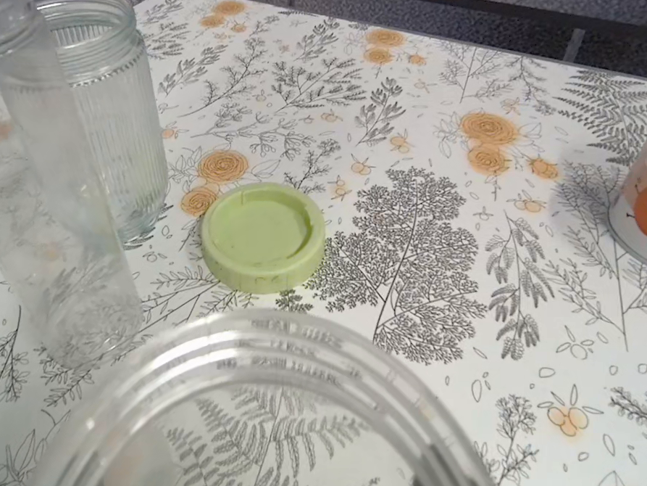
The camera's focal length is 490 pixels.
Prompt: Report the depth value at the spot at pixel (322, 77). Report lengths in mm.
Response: 466

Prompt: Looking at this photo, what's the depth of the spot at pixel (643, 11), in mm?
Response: 524

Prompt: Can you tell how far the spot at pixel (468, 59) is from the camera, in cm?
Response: 50.0

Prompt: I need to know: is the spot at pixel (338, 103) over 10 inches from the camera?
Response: Yes

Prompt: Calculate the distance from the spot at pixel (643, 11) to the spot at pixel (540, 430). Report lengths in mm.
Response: 458

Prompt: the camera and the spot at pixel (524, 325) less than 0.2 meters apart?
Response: No

